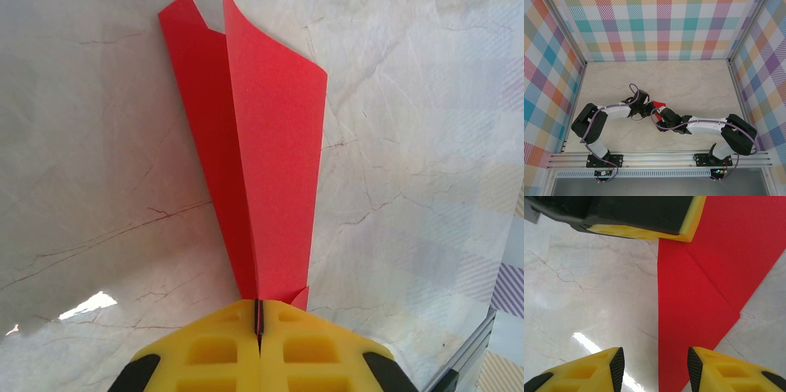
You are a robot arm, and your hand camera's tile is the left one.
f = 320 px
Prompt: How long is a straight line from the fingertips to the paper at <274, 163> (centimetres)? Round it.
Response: 6 cm.

